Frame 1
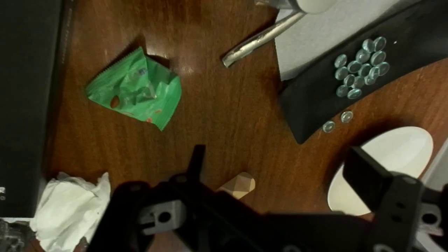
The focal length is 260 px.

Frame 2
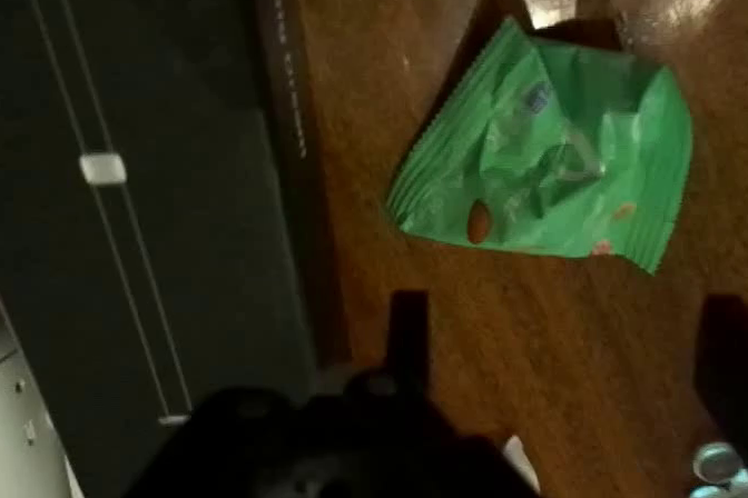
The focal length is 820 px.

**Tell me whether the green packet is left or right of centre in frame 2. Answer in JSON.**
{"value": "right"}

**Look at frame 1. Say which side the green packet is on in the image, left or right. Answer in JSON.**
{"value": "left"}

